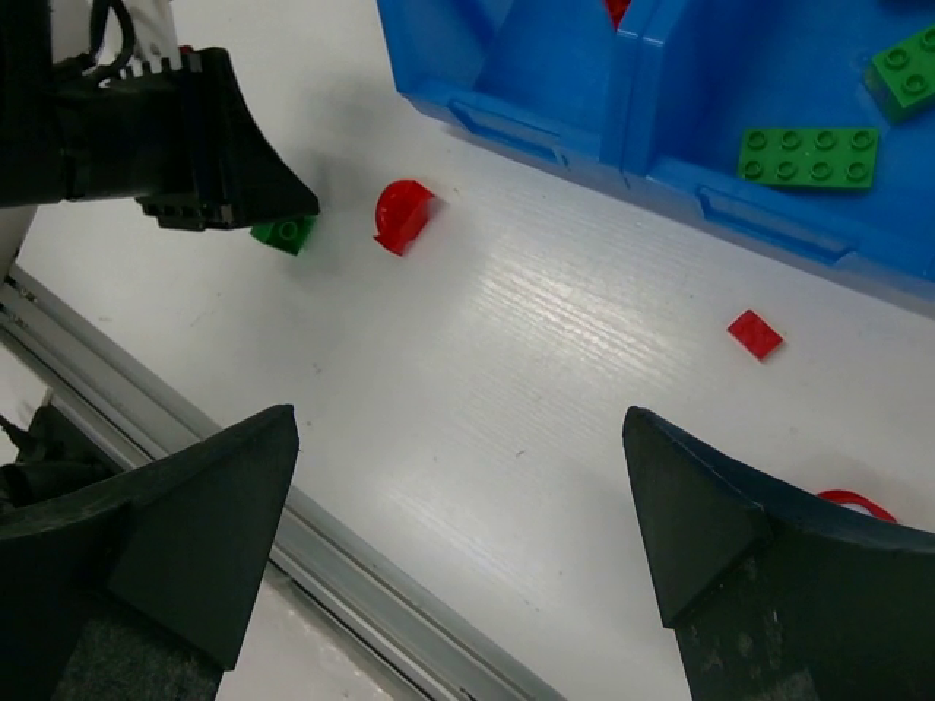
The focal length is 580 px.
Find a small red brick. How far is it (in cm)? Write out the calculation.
Position in the image: (754, 335)
Edge pixels: (738, 317), (772, 351)
Size in the image = sqrt((772 - 738)**2 + (351 - 317)**2) = 48 px
Real size ~ 2.5 cm
Depth = focal length * real size / size in the image = 580 * 2.5 / 48 = 30.2 cm
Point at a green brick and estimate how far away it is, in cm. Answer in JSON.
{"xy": [823, 159], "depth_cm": 28.8}
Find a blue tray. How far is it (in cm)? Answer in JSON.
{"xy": [637, 110], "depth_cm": 25.8}
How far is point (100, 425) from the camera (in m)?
0.494
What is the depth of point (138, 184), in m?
0.304
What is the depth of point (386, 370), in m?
0.393
